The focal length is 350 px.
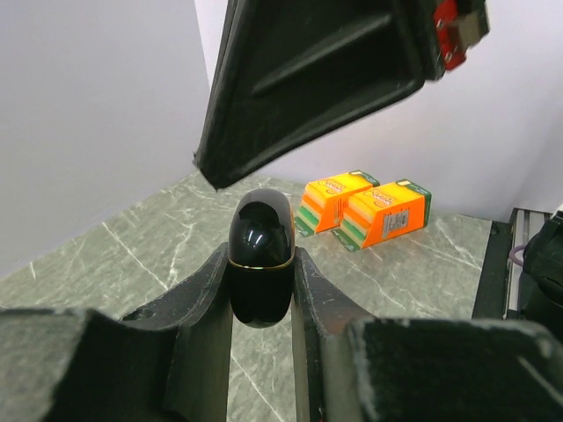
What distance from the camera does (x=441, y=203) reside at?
70.2 cm

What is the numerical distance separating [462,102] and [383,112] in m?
0.140

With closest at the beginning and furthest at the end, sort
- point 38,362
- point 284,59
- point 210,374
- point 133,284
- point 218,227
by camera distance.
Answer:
point 38,362
point 210,374
point 284,59
point 133,284
point 218,227

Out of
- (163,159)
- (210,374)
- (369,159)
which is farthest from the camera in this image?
(163,159)

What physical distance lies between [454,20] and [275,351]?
15.71 inches

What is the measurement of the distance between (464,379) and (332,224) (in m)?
0.609

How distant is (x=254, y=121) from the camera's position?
0.372ft

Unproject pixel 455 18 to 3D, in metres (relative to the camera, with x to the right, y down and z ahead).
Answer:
(0.051, -0.057, 0.099)

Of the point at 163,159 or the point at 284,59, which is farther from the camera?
the point at 163,159

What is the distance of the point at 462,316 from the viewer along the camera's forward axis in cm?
44.1

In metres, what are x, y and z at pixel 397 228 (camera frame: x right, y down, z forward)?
(0.200, 0.026, 0.588)

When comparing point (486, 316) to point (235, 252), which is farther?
point (486, 316)

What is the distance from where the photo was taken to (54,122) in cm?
61.1

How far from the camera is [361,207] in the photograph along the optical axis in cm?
58.0

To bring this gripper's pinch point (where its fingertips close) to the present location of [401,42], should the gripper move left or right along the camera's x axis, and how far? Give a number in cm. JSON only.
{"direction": "right", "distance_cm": 4.3}

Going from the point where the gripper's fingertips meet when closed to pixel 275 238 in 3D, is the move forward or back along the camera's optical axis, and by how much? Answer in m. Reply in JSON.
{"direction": "back", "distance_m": 0.034}

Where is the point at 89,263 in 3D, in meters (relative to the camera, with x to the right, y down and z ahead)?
(-0.344, 0.090, 0.615)

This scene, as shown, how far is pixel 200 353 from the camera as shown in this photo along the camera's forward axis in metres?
0.073

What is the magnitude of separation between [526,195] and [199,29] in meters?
0.780

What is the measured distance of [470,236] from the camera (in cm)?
58.2

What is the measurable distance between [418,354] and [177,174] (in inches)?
35.52

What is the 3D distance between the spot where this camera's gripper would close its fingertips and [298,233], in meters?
0.491

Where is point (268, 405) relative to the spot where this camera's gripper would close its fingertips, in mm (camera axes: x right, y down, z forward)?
(-6, 188, 215)

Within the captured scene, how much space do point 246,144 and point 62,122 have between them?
2.142 feet

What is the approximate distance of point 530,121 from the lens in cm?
55.5

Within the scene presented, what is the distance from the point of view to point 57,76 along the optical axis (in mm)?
596
